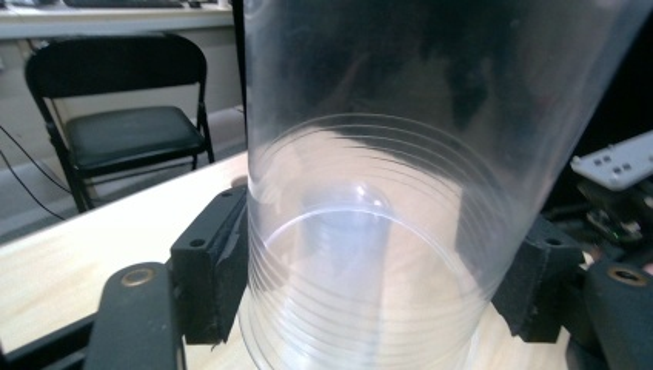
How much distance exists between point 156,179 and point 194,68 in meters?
0.71

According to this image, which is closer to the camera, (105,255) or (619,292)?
(619,292)

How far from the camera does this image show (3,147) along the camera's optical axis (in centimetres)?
111.9

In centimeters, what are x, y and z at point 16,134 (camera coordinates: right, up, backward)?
(-106.5, 17.3, -113.8)

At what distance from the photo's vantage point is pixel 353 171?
0.06 m

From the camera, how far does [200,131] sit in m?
1.20

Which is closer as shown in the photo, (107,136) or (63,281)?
(63,281)

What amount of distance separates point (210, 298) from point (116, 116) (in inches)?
54.86

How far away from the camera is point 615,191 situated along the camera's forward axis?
265 millimetres

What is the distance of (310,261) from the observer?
67mm

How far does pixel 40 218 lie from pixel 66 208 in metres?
0.09

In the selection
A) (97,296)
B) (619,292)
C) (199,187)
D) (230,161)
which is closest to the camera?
(619,292)

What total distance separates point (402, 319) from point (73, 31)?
143.5 cm

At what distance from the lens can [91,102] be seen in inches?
50.08

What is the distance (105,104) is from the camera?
1304 mm

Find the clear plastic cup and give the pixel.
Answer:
[378, 232]

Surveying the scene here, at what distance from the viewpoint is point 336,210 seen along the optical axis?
0.06m

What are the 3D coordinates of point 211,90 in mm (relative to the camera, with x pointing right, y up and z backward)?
(-584, 483, -1694)

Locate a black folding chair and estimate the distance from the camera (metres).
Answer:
[122,122], 1.170 metres
